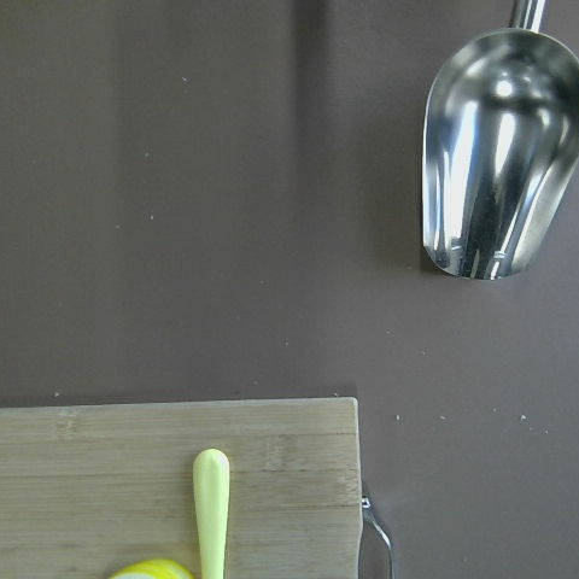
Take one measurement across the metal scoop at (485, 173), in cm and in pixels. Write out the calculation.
Real span ≈ 15.3 cm
Edge pixels: (449, 271), (540, 27)
Span in pixels = √((540 − 449)² + (271 − 27)²) = 260 px
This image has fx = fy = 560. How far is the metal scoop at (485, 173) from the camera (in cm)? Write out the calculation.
Distance from the camera = focal length × real span ÷ span in pixels = 560 × 15.3 ÷ 260 = 33.0 cm
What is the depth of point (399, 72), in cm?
37.3
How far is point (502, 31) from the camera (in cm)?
32.4
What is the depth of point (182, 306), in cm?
37.2
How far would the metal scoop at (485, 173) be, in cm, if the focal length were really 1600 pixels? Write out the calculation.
Distance from the camera = focal length × real span ÷ span in pixels = 1600 × 15.3 ÷ 260 = 94.2 cm
